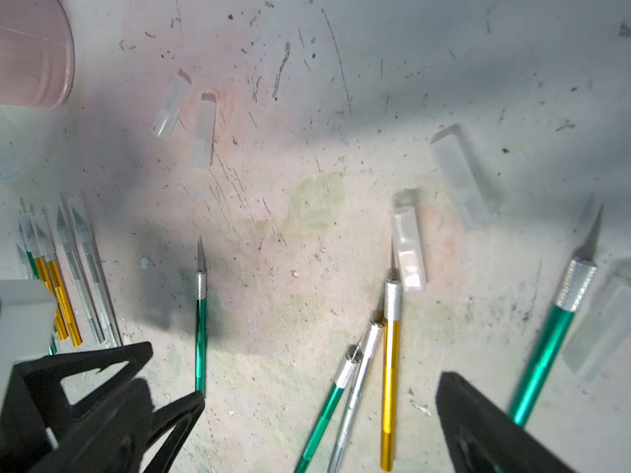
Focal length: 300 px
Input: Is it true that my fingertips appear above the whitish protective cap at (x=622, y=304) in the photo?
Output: No.
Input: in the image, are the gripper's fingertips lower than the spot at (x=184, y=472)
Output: No.
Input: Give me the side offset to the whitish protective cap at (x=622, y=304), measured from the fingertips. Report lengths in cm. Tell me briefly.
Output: Estimate: 13.0 cm right.
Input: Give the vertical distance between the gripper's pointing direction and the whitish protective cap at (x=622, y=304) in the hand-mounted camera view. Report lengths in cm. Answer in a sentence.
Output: Go 0.8 cm up.
